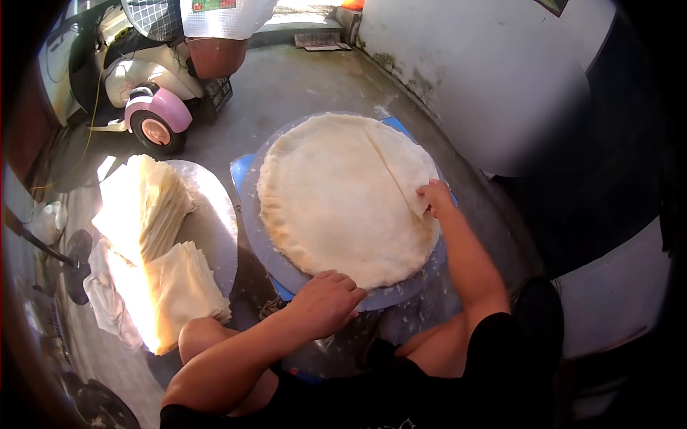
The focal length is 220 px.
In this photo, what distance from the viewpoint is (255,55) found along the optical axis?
135.5 centimetres

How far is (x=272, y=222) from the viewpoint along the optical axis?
1.564 ft

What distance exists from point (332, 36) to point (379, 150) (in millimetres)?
1857

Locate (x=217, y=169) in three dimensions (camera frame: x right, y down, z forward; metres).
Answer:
(-0.589, -0.157, 0.916)

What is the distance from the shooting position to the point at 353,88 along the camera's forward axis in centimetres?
143.0

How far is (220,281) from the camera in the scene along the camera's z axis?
17.97 inches

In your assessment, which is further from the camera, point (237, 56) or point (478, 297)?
point (237, 56)

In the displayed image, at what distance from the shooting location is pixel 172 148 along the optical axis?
82.3cm

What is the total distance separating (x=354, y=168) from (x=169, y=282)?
542 millimetres

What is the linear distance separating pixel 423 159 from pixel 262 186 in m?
0.479

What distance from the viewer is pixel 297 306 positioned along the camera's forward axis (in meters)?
0.276

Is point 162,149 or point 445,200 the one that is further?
point 162,149

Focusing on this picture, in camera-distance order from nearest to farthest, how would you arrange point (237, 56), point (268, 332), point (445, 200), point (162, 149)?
point (268, 332) < point (445, 200) < point (237, 56) < point (162, 149)

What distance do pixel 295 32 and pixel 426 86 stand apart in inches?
49.95

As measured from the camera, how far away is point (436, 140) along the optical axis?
54.33 inches

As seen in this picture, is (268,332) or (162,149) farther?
(162,149)

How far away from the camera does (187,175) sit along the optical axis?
1.871 ft

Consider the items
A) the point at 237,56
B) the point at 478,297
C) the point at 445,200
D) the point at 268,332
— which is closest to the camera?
the point at 268,332

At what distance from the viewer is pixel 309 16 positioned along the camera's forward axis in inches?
65.19

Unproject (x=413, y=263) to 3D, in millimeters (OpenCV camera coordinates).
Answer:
(168, 144, 489)

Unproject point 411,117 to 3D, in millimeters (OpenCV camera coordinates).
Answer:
(486, -600, 1419)

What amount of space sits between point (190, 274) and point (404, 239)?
0.498m

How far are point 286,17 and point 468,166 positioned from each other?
2130mm
